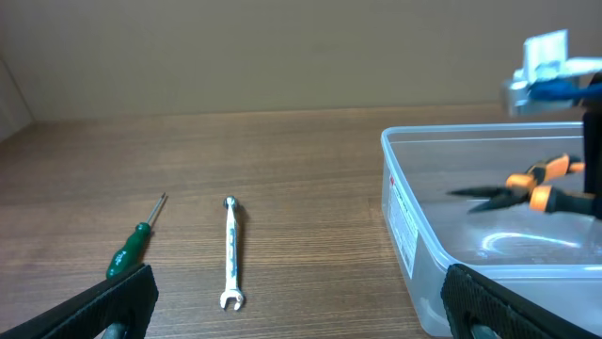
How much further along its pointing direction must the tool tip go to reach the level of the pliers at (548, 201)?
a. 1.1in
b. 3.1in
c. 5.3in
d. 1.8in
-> c.
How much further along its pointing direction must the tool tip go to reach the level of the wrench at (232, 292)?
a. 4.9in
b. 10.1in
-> a.
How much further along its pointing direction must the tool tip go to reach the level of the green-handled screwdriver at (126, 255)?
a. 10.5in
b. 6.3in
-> b.
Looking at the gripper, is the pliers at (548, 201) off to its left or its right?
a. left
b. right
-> b.
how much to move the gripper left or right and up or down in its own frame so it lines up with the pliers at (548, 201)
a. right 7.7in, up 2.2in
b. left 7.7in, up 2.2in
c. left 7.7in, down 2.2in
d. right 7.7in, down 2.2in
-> d.
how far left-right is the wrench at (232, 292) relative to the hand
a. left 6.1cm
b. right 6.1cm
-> a.
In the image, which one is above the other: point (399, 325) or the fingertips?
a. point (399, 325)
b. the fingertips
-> b.
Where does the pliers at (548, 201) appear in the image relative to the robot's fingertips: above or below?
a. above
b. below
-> a.
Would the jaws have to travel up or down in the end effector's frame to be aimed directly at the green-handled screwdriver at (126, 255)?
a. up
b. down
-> b.
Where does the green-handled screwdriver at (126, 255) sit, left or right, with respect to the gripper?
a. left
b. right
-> a.
